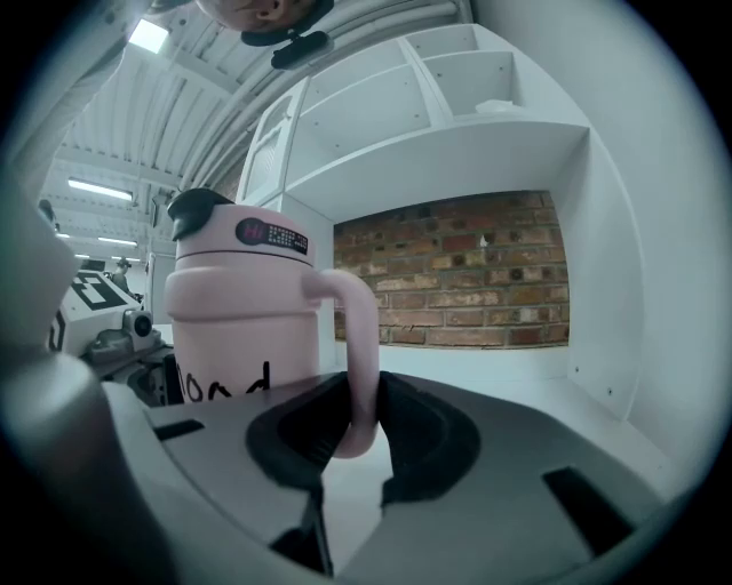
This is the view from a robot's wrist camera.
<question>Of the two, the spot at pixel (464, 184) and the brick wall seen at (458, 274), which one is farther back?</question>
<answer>The brick wall seen at (458, 274) is further away.</answer>
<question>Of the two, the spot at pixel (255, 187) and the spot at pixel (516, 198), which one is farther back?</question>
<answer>The spot at pixel (255, 187) is further away.</answer>
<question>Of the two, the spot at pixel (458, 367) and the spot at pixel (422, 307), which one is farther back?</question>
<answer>The spot at pixel (422, 307) is further away.</answer>
